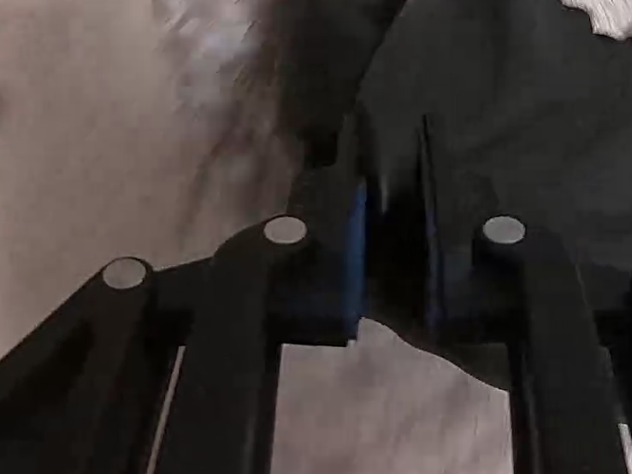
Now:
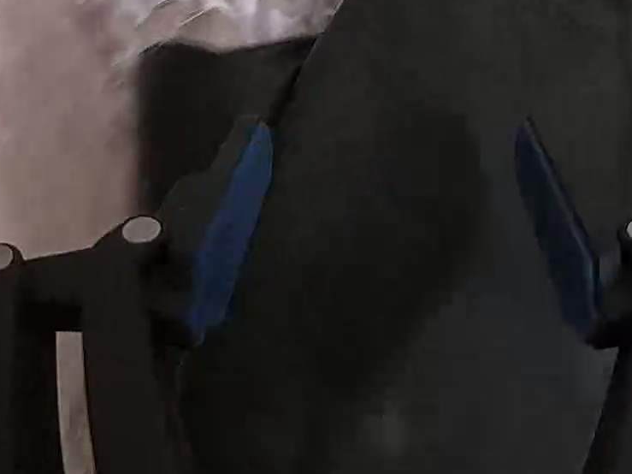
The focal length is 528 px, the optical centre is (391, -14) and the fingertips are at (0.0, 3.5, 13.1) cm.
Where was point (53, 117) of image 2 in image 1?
[122, 124]
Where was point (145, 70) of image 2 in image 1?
[219, 108]
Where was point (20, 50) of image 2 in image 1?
[100, 53]
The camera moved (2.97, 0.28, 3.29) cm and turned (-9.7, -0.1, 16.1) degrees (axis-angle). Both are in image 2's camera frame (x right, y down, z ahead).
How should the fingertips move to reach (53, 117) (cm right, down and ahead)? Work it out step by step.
Match in image 1: (122, 124)
Lens distortion: too large to triangulate
Depth ≈ 15.0 cm
Right of the camera ≈ -11.6 cm
Down from the camera ≈ 4.5 cm
Offset = (right, down, depth) − fingertips = (-11.6, 4.5, 15.0) − (0.0, 3.5, 13.1) = (-11.6, 1.0, 1.9) cm
Between the fingers? no
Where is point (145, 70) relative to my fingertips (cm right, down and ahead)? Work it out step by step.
Match in image 1: (219, 108)
Lens distortion: too large to triangulate
Depth ≈ 17.1 cm
Right of the camera ≈ -8.7 cm
Down from the camera ≈ 3.0 cm
Offset = (right, down, depth) − fingertips = (-8.7, 3.0, 17.1) − (0.0, 3.5, 13.1) = (-8.7, -0.5, 4.0) cm
Between the fingers? no
